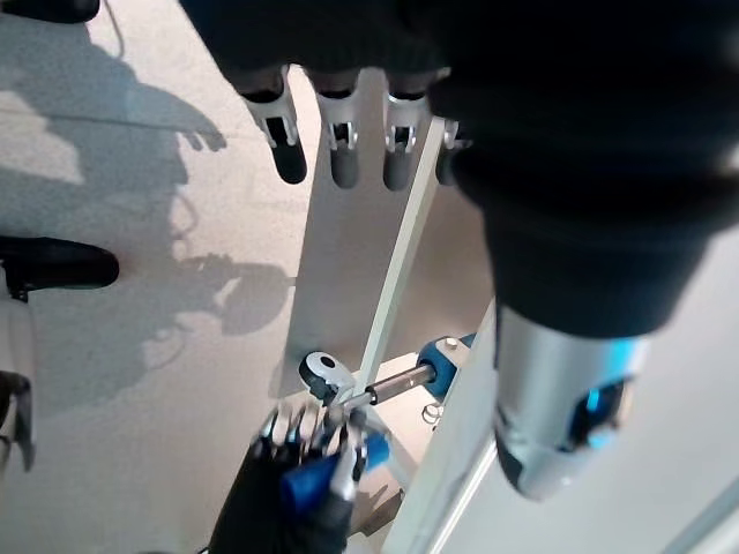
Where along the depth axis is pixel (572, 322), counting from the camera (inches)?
2.4
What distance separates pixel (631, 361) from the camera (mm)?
63
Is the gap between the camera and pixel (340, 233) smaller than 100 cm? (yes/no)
yes
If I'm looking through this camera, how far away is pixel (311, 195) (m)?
0.661
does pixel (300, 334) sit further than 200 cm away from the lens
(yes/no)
no
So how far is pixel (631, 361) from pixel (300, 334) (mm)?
764
